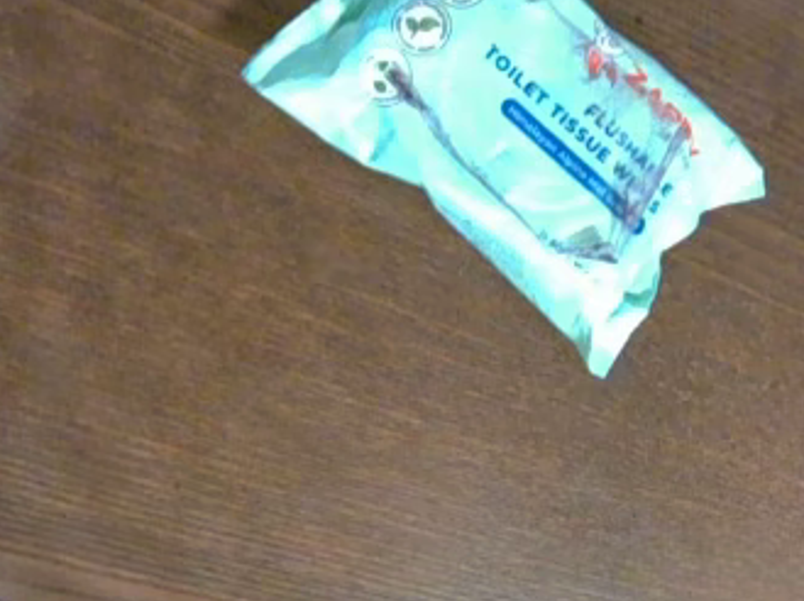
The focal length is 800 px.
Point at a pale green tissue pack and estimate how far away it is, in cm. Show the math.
Pixel: (460, 76)
Edges: (438, 209), (597, 20)
Size in the image = √((597 − 438)² + (209 − 20)²) = 247 px
Real size ≈ 6.2 cm
Distance = focal length × real size / size in the image = 800 × 6.2 / 247 = 20.1 cm
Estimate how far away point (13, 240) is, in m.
0.211
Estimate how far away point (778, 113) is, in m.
0.255
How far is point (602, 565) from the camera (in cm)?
25.8
